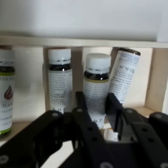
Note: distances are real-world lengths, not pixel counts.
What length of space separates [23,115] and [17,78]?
3.9cm

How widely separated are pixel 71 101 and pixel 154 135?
90 mm

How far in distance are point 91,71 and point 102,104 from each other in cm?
3.5

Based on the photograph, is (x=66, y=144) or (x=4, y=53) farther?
(x=66, y=144)

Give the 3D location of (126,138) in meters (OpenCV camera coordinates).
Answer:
(0.027, 0.036, 0.115)

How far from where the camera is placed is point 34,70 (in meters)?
0.17

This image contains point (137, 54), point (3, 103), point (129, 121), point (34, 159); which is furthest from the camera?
point (137, 54)

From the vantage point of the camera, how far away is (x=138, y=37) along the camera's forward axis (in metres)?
0.22

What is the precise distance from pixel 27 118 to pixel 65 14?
11.6 cm

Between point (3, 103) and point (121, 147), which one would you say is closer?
point (121, 147)

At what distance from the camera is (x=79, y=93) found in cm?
16.3

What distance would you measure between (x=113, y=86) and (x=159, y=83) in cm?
7.0

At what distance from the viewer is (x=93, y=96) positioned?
0.517ft

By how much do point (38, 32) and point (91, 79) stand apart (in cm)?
7.1

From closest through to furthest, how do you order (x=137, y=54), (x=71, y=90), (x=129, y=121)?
(x=129, y=121) < (x=71, y=90) < (x=137, y=54)

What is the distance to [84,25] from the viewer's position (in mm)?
185

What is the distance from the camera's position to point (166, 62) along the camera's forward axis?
21.8cm

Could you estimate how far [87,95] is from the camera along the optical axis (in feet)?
0.52

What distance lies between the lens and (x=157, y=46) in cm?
20.4

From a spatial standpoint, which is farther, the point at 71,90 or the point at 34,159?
the point at 71,90

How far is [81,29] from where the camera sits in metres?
0.18

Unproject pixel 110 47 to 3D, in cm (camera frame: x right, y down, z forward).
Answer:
(2.8, -3.9, 18.5)

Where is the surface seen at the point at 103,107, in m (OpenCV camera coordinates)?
(0.018, 0.022, 0.165)
